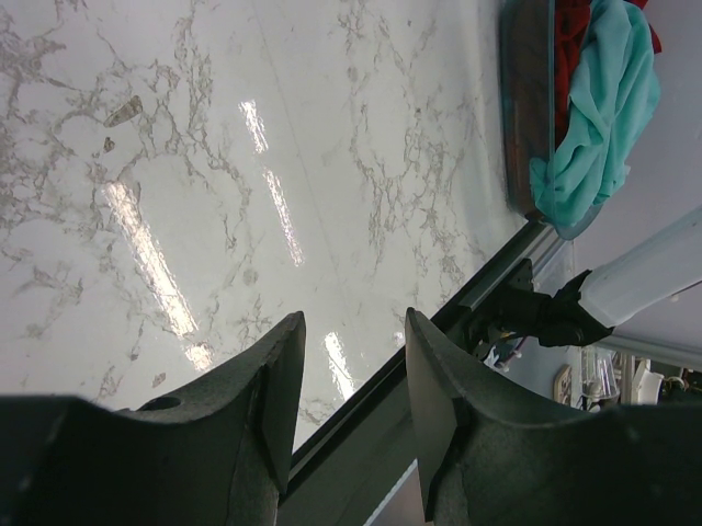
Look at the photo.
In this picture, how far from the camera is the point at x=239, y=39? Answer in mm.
290 mm
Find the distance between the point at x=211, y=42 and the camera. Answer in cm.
28 cm
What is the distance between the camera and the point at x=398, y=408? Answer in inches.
19 in
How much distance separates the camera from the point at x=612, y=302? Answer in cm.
49 cm
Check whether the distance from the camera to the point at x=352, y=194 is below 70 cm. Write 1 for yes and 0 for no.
1
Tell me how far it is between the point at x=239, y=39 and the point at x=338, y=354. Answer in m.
0.27 m
